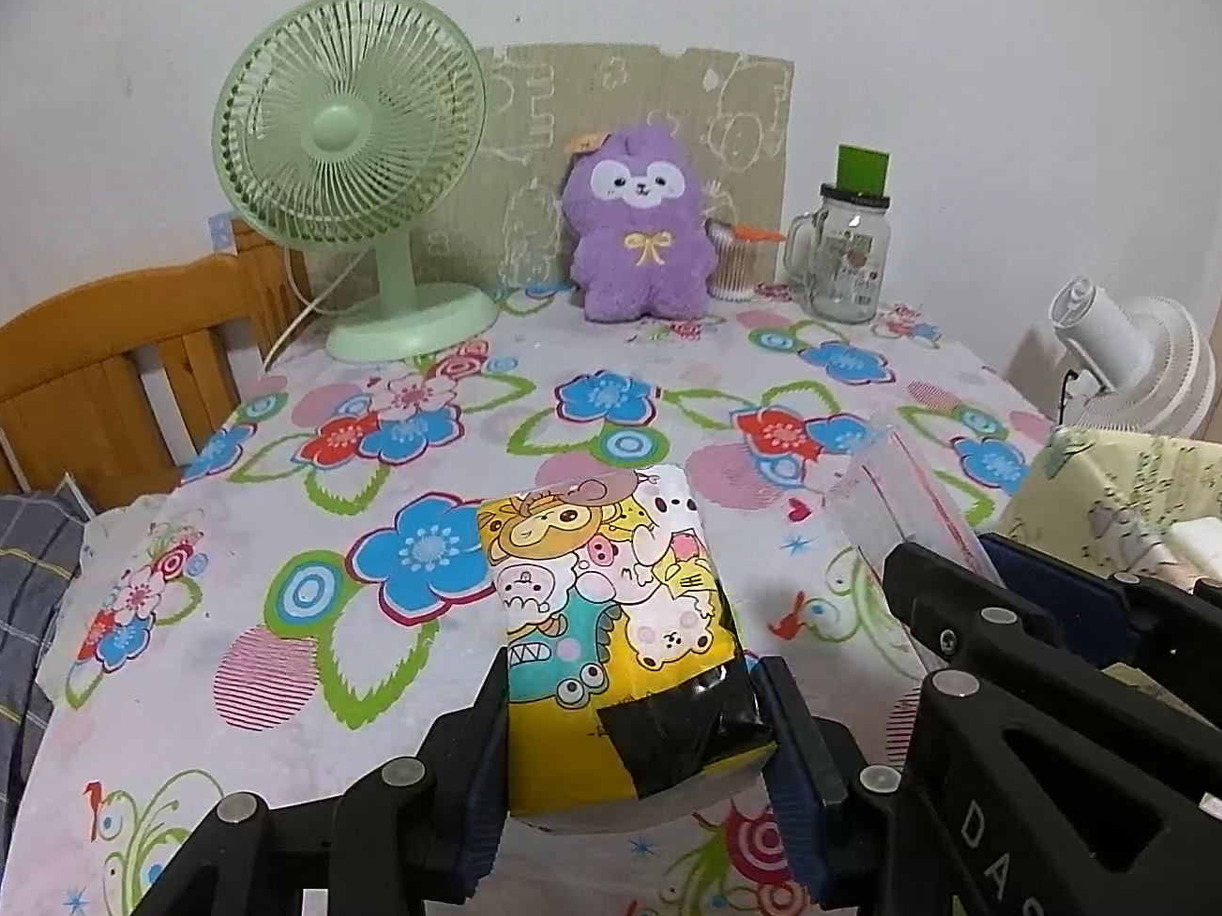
please estimate depth for the yellow patterned box at <633, 697> Approx. 4.0 inches.
Teleop here, how wide is the yellow patterned box at <633, 697> so I can set the jaws? Approx. 1.8 inches.
closer one? the purple plush toy at <643, 257> / the green fan at <352, 112> The green fan.
